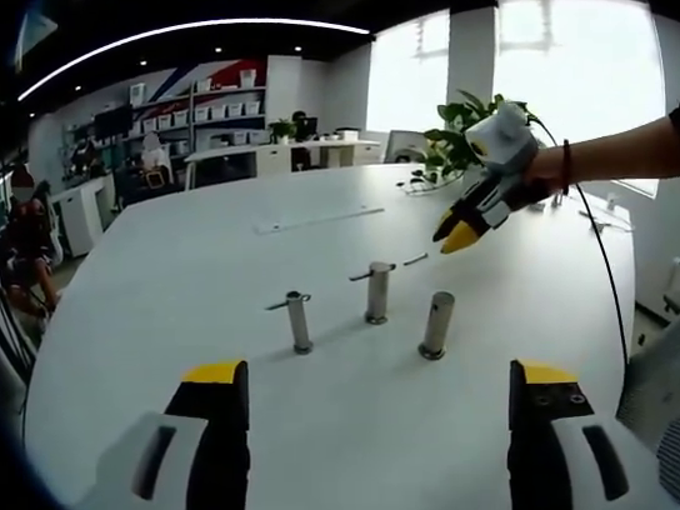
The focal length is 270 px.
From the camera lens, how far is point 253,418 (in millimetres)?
171

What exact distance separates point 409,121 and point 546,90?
6.809 ft

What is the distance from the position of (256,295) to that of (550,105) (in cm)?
265.6

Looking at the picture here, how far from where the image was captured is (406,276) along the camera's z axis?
1.164 ft

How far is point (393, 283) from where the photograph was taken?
34.1cm

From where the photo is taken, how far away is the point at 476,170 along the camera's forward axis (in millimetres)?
726

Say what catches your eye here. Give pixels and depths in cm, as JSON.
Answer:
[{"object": "pins", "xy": [378, 294], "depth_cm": 25.7}]

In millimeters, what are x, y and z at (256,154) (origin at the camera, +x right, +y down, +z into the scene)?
(-954, -1107, 2717)

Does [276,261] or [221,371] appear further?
[276,261]

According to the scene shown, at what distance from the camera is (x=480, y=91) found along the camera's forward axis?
2.09 m

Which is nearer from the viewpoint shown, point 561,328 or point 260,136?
point 561,328

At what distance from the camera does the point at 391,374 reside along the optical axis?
211mm

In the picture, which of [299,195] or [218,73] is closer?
[299,195]

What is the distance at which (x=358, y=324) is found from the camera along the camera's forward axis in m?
0.27

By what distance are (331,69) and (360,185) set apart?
5526mm

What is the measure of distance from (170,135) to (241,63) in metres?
2.06

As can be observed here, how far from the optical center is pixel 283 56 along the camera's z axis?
4369 mm

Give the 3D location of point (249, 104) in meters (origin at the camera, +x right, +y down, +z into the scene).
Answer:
(-1.885, -2.931, 4.426)
